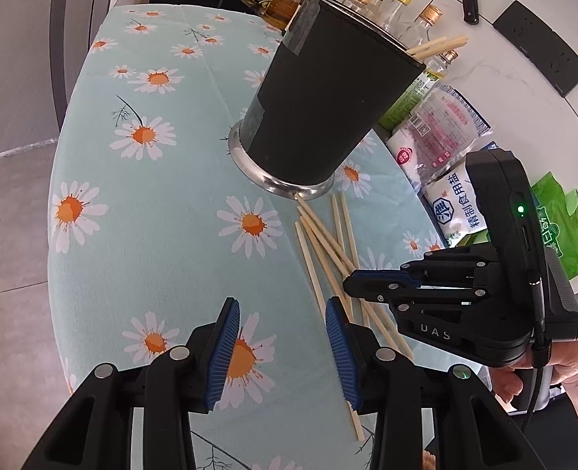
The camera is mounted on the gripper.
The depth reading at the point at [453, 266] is 17.2 cm.
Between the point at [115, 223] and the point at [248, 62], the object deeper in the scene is the point at [248, 62].
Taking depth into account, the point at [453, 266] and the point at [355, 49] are 16.7 cm apart.
